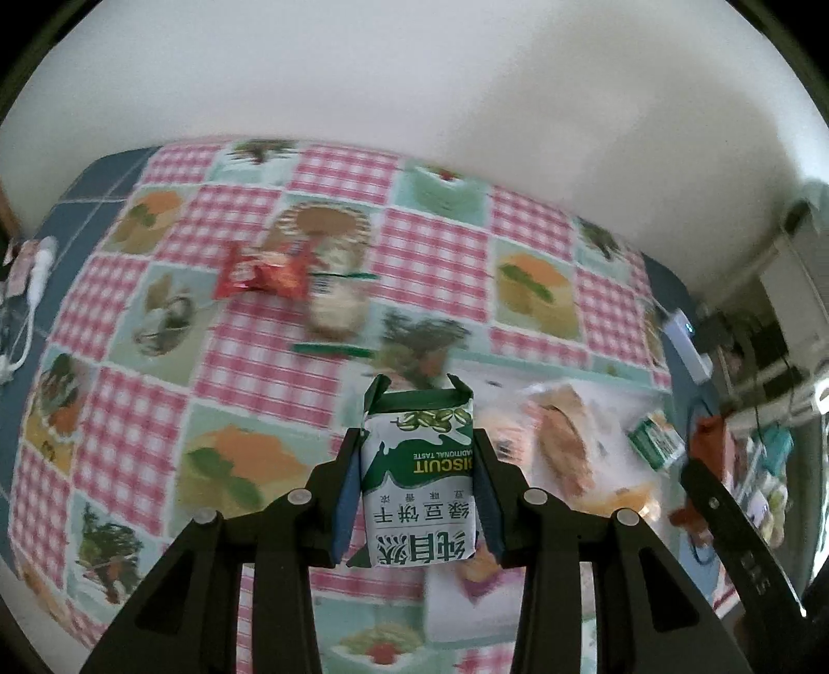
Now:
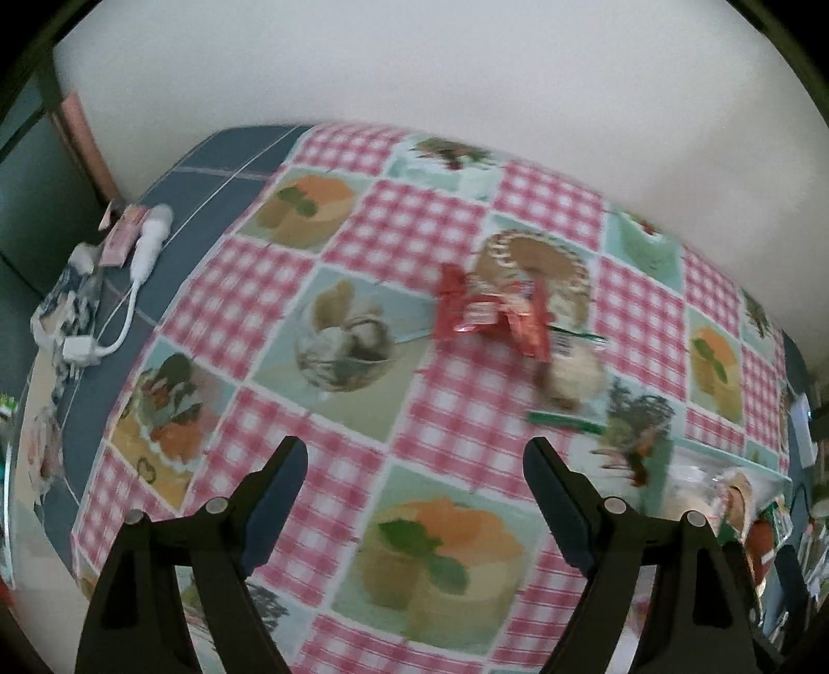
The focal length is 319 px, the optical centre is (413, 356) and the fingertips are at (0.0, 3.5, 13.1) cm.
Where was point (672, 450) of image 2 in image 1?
[450, 364]
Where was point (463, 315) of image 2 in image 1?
[228, 276]
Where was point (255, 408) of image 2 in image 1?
[109, 380]
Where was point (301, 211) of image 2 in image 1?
[144, 223]
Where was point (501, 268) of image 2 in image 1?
[285, 236]
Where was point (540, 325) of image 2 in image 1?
[297, 272]
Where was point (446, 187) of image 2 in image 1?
[252, 180]
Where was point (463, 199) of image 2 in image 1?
[264, 187]
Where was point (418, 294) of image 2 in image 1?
[215, 270]
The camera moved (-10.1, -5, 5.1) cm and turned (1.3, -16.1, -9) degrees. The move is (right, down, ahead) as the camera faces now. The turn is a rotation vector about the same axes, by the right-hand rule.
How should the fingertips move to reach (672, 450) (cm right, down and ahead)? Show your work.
Match in image 1: (450, 364)
Lens distortion: too large to triangulate
Estimated depth: about 16.8 cm
Right of the camera: about 18.9 cm
Down from the camera: about 6.9 cm
From the fingertips = (right, down, depth) - fingertips = (18.9, 6.9, 16.8) - (0.0, 3.5, 13.1) = (18.9, 3.4, 3.7) cm
Between the fingers? no
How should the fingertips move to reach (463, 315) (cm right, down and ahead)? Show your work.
Match in image 1: (228, 276)
Lens distortion: too large to triangulate
Estimated depth: about 20.2 cm
Right of the camera = (x - centre x) * depth / focal length = (463 - 413) * 20.2 / 319 = 3.2 cm
Down from the camera = (y - centre y) * depth / focal length = (315 - 356) * 20.2 / 319 = -2.6 cm
From the fingertips = (right, down, depth) - fingertips = (3.2, -2.6, 20.2) - (0.0, 3.5, 13.1) = (3.2, -6.1, 7.1) cm
Between the fingers? no
